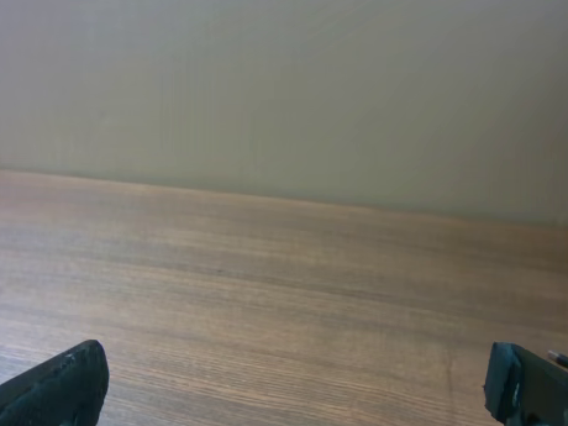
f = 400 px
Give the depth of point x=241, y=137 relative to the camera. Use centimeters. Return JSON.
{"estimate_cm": 63.5}
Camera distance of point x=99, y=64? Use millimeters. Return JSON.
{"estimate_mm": 637}
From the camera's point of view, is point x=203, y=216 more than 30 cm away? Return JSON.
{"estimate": true}
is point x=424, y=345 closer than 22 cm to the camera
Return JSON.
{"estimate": false}
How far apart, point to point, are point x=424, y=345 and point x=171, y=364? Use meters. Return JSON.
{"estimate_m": 0.220}
